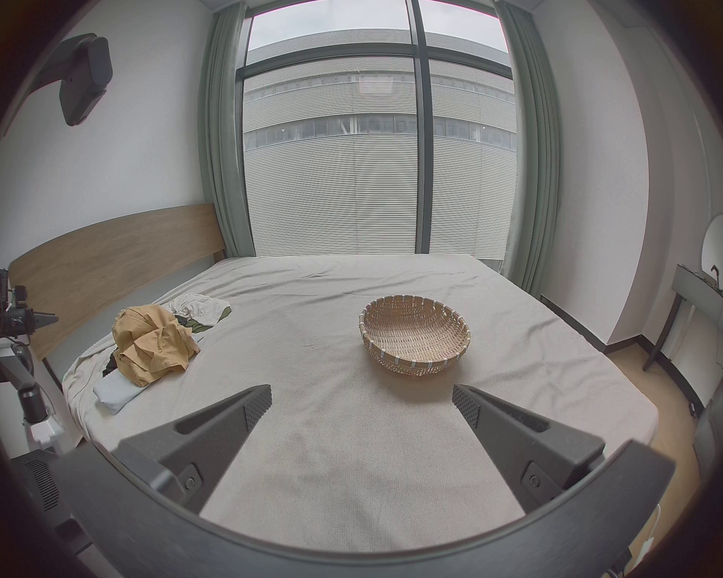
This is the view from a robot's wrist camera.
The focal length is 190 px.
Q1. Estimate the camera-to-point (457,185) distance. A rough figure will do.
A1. 120 cm.

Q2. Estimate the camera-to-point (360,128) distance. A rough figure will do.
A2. 117 cm.

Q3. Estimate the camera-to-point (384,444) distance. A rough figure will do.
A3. 27 cm.

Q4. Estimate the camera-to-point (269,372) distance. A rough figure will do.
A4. 43 cm.

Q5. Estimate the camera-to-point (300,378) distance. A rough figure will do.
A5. 41 cm.

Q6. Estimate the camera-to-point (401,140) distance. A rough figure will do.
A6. 120 cm.

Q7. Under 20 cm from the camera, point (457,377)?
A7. Nope.

